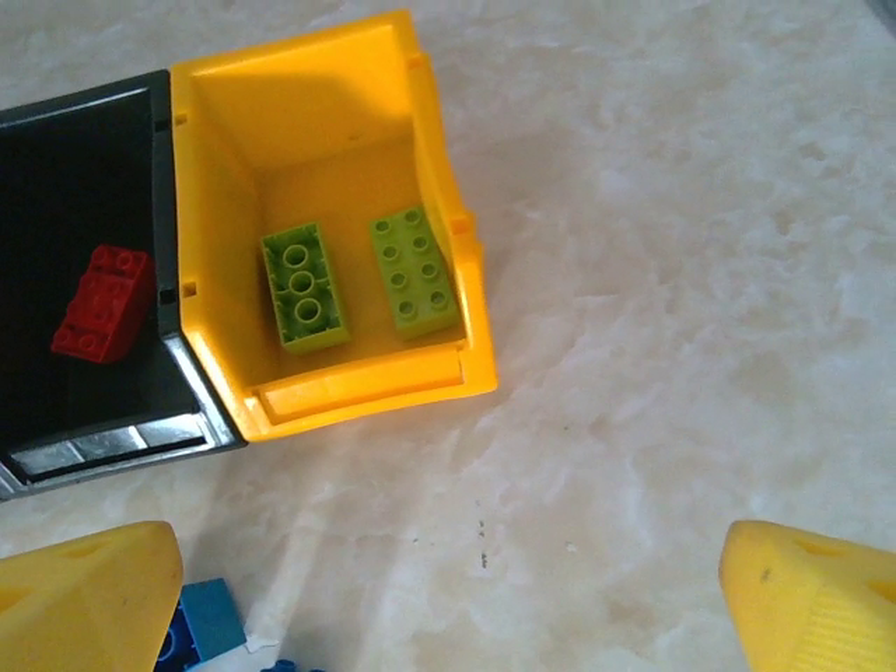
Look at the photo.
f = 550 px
1. What is the lateral distance, with direction, from the gripper tips to the red studded plastic brick at <98, 332>? Report lengths in m. Return JSON. Positive means right.
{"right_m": -0.186}
2. Straight-line distance, gripper fingertips to the blue plastic brick at <206, 626>? Report lengths in m. Return JSON.
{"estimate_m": 0.189}
3. left shift needed to align gripper with the yellow bin at <315, 126>? Return JSON.
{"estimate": true}
4. I want to know how far the red studded plastic brick at <98, 332> is from the camera. Report lengths in m. Return JSON.
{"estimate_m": 0.290}
